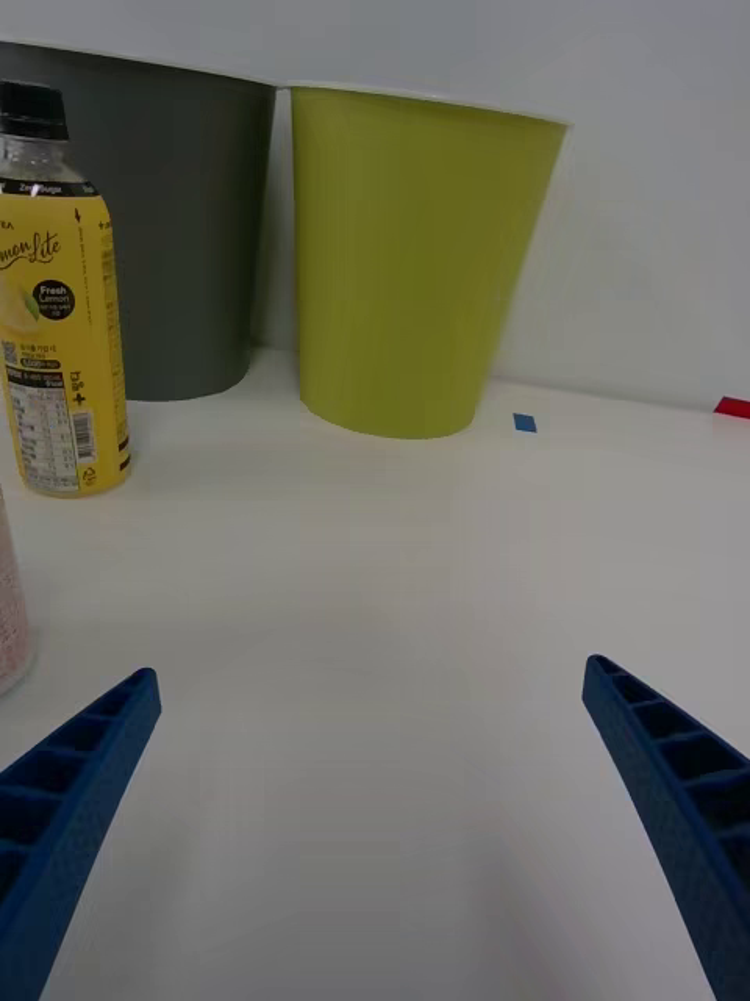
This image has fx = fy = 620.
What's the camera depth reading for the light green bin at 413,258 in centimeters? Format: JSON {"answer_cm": 40.8}
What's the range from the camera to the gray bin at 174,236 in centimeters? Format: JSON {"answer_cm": 42.4}
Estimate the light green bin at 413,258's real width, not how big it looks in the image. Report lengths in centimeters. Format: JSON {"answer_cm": 16.8}
